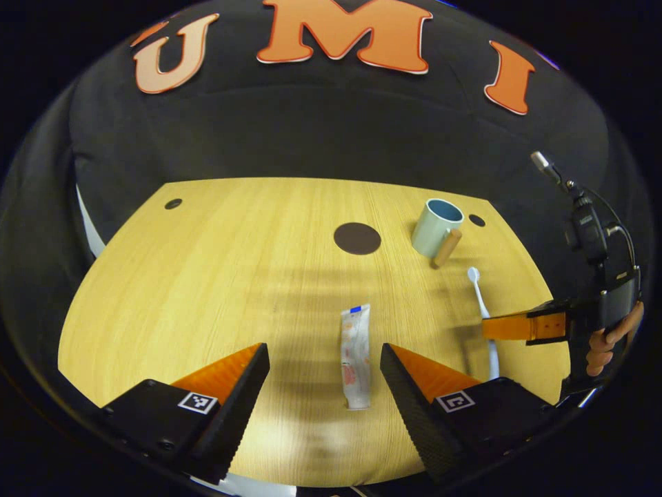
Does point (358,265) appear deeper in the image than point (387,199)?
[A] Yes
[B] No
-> B
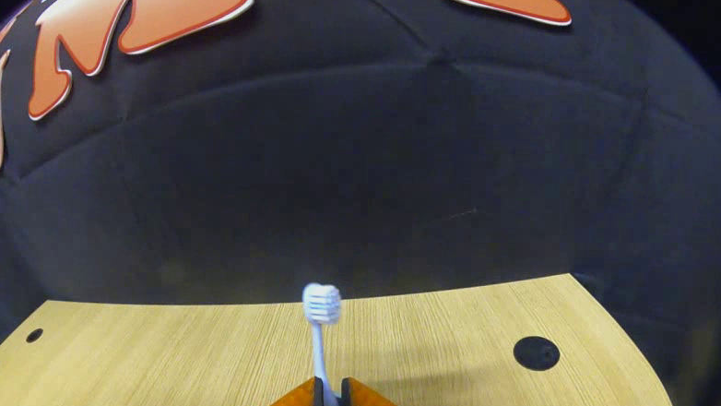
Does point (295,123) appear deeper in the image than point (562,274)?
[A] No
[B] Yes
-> A
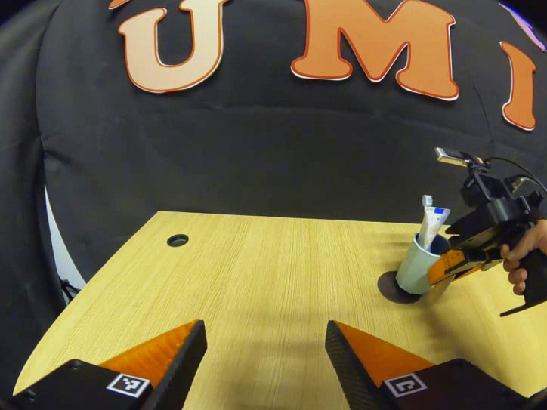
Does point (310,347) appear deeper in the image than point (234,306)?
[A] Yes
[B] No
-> B
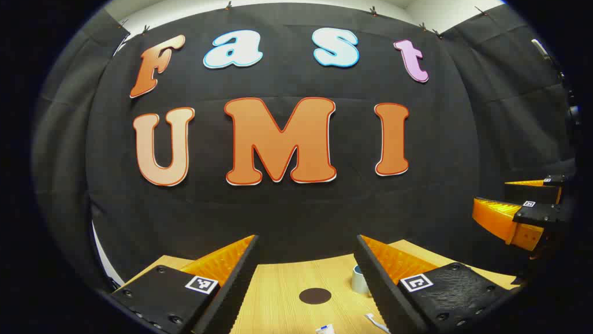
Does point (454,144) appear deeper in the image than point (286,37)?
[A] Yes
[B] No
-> A
